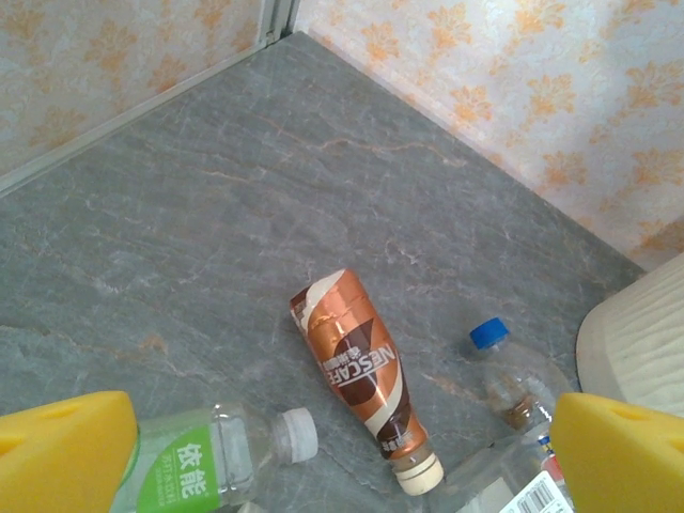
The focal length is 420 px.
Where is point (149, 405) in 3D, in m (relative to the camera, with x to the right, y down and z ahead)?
(-0.128, 0.101, 0.285)

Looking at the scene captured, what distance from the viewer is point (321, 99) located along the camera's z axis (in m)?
0.506

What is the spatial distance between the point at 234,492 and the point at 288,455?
0.041 m

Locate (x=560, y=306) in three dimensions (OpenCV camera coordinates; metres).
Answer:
(0.242, 0.053, 0.451)

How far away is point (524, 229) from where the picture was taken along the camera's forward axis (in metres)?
0.497

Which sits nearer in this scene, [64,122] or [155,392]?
[155,392]

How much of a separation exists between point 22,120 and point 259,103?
8.75 inches

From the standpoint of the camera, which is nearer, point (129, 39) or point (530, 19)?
point (129, 39)

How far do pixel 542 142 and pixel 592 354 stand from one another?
0.864 ft

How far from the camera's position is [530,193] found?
53.7cm

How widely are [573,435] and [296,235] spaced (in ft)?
1.066

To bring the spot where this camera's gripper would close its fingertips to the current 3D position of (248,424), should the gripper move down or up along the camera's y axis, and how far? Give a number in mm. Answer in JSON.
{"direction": "down", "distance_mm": 65}

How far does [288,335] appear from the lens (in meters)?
0.342

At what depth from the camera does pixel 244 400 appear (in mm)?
307

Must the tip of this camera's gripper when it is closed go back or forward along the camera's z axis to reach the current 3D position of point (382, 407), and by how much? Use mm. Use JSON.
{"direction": "forward", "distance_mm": 196}

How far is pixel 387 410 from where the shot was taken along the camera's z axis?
290 mm

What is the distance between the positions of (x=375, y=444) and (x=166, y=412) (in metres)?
0.154

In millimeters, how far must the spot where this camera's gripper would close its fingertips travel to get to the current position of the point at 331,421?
241

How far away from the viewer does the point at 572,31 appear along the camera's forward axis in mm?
431

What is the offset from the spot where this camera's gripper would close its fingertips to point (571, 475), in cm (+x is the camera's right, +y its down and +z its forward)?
(4.8, 1.1, -0.7)

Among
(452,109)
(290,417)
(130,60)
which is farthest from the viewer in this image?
(452,109)

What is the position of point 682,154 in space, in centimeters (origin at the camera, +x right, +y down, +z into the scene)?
(37.2, -11.1, 44.8)

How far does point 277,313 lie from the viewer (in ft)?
1.144

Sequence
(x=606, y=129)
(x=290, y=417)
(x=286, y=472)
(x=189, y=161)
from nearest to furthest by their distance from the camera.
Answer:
(x=290, y=417) < (x=286, y=472) < (x=189, y=161) < (x=606, y=129)

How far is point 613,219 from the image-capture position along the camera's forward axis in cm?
52.8

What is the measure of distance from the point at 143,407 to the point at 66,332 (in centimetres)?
7.7

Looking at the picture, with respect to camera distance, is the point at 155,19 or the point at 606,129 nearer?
the point at 155,19
